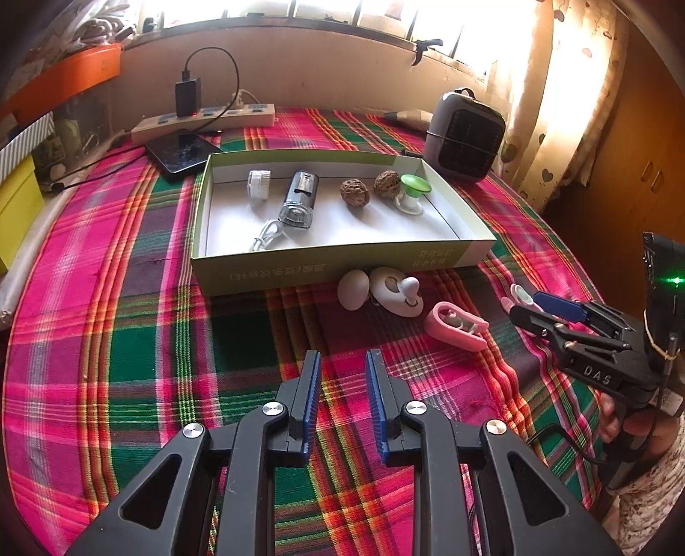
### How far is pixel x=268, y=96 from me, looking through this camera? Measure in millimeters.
Around 440 mm.

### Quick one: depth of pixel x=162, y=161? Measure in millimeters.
I'd say 236 mm.

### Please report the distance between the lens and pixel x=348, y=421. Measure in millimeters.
130 mm or so.

